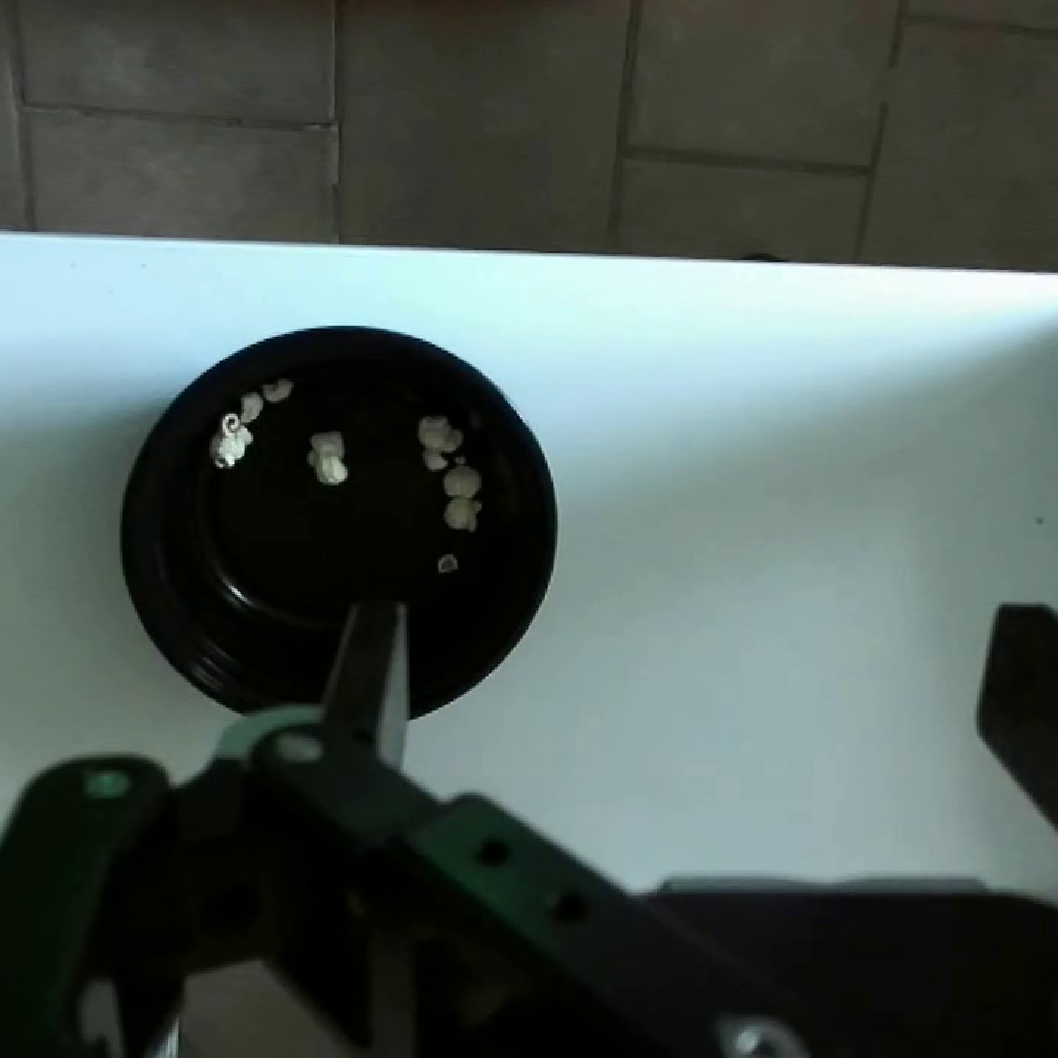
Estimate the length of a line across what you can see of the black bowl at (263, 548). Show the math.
True size ≈ 17.6 cm
Edge pixels: (122, 514), (556, 525)
Size in the image = √((556 - 122)² + (525 - 514)²) = 434 px
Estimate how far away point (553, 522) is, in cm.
46.0
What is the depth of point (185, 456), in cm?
44.1
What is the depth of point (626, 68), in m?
1.129
